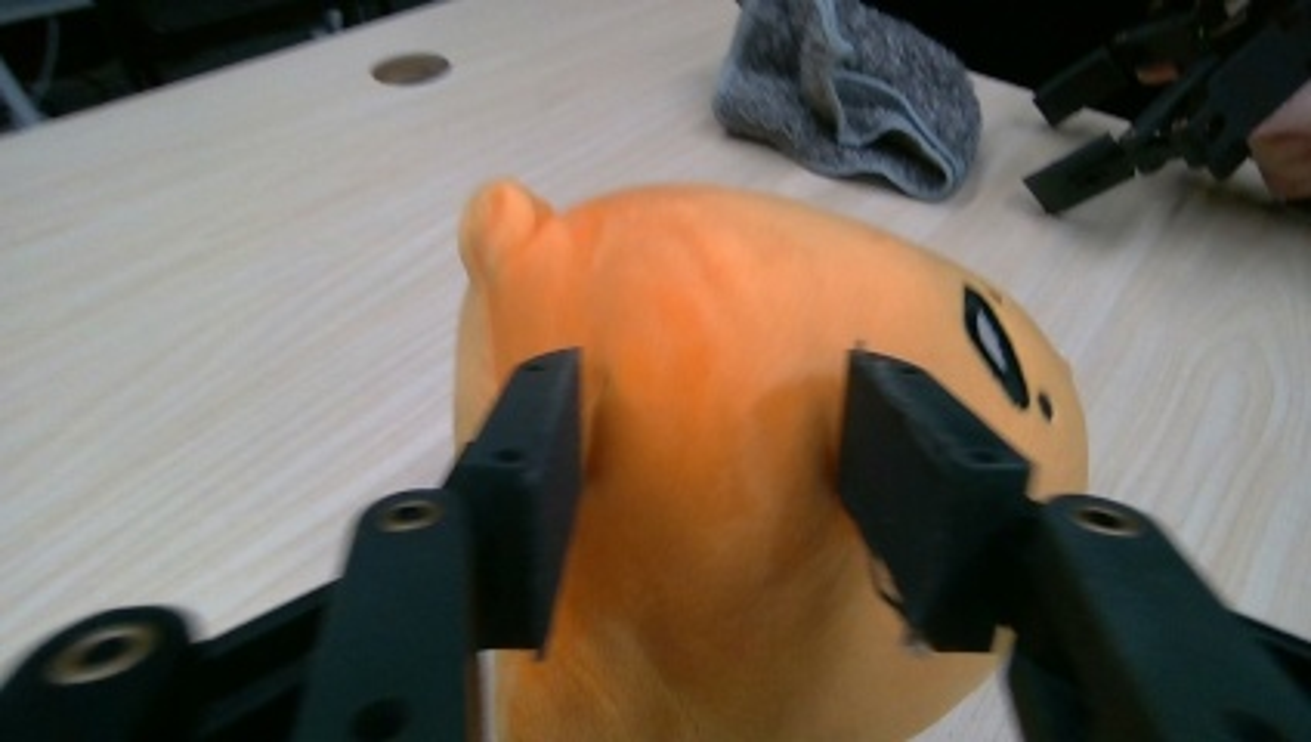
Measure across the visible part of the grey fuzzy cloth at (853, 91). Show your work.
Actual size ~ 13.7 cm
Edge pixels: (730, 54), (979, 130)
Apparent size = sqrt((979 - 730)**2 + (130 - 54)**2) = 260 px
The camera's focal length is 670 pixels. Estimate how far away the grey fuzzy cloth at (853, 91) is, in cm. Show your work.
Depth = focal length * actual size / apparent size = 670 * 13.7 / 260 = 35.3 cm
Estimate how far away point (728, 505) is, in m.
0.105
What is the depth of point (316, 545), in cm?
20.2
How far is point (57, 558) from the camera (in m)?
0.198
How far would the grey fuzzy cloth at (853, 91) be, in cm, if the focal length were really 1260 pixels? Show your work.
Depth = focal length * actual size / apparent size = 1260 * 13.7 / 260 = 66.4 cm
